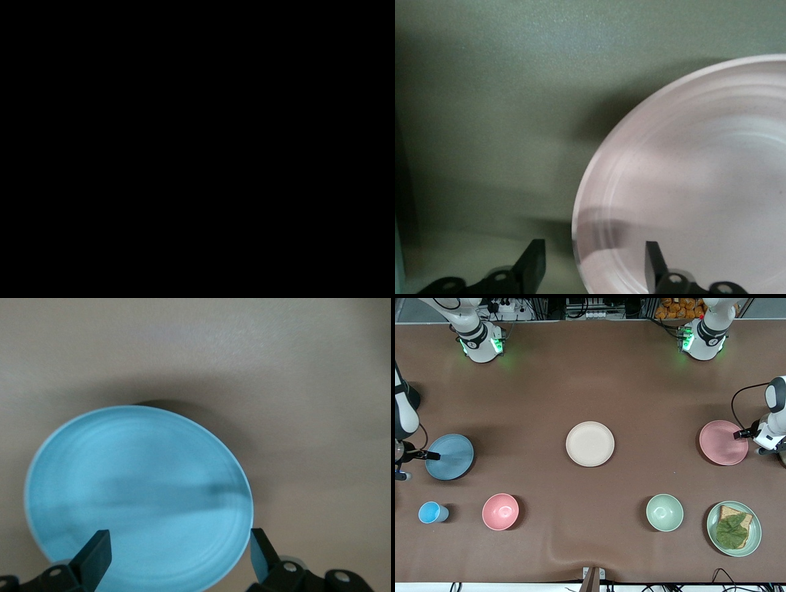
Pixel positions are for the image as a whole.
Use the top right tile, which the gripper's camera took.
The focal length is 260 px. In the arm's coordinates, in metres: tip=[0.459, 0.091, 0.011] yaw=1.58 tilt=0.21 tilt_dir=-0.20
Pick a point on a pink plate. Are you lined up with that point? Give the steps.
Pink plate: at (716, 194)
Spot straight below the gripper: (595, 259)
Offset right in the picture ~ 0.076 m
Offset up in the picture ~ 0.039 m
Picture right, in the arm's axes = (cos(yaw), sin(yaw)) = (cos(1.58), sin(1.58)) = (-0.009, 1.000)
Picture up, in the arm's axes = (-sin(yaw), cos(yaw)) = (-1.000, -0.009)
Move = offset right * picture right + offset up * picture up = 0.076 * (-0.009, 1.000) + 0.039 * (-1.000, -0.009) = (-0.040, 0.076) m
Goal = tip + move = (0.459, 0.091) + (-0.040, 0.076) = (0.419, 0.167) m
Length of the move = sqrt((-0.040)**2 + 0.076**2) = 0.086 m
Lined up (within 0.02 m)? 0.086 >= 0.02, so no
